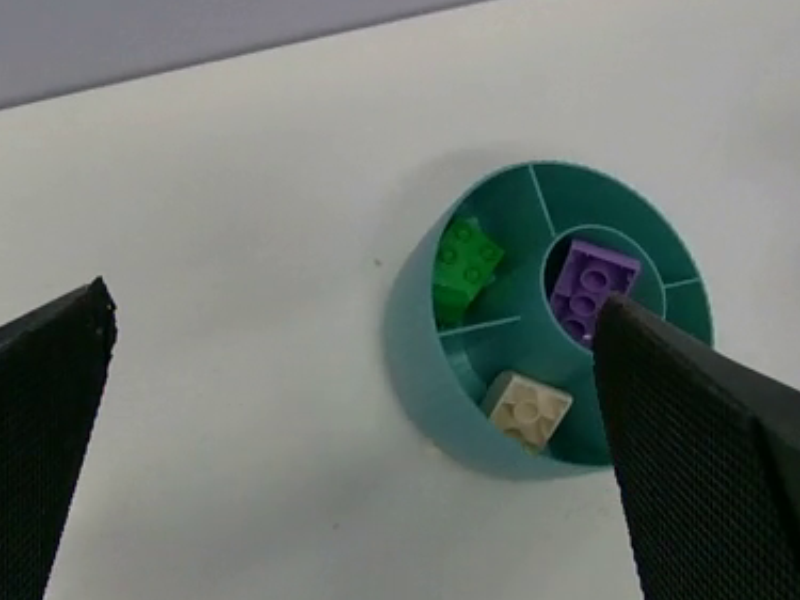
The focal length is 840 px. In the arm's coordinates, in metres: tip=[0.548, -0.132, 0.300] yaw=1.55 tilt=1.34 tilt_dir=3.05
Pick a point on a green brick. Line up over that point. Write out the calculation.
Green brick: at (466, 267)
Going straight down, the gripper lands at: (203, 486)
Error right in the picture ≈ 0.117 m
Error up in the picture ≈ 0.106 m
Picture right, in the arm's axes = (cos(yaw), sin(yaw)) = (cos(1.55), sin(1.55)) = (0.021, 1.000)
Picture up, in the arm's axes = (-sin(yaw), cos(yaw)) = (-1.000, 0.021)
Move = error right × picture right + error up × picture up = 0.117 × (0.021, 1.000) + 0.106 × (-1.000, 0.021) = (-0.104, 0.119) m
New position = tip + move = (0.548, -0.132) + (-0.104, 0.119) = (0.444, -0.013) m
Distance to move = √((-0.104)² + 0.119²) = 0.158 m
Lined up before the move (within 0.02 m)? 0.158 ≥ 0.02, so no
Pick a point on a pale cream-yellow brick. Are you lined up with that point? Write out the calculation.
Pale cream-yellow brick: at (528, 413)
Going straight down, the gripper lands at: (203, 486)
Error right in the picture ≈ 0.141 m
Error up in the picture ≈ 0.033 m
Picture right, in the arm's axes = (cos(yaw), sin(yaw)) = (cos(1.55), sin(1.55)) = (0.021, 1.000)
Picture up, in the arm's axes = (-sin(yaw), cos(yaw)) = (-1.000, 0.021)
Move = error right × picture right + error up × picture up = 0.141 × (0.021, 1.000) + 0.033 × (-1.000, 0.021) = (-0.030, 0.142) m
New position = tip + move = (0.548, -0.132) + (-0.030, 0.142) = (0.518, 0.010) m
Distance to move = √((-0.030)² + 0.142²) = 0.145 m
Lined up (within 0.02 m)? 0.145 ≥ 0.02, so no
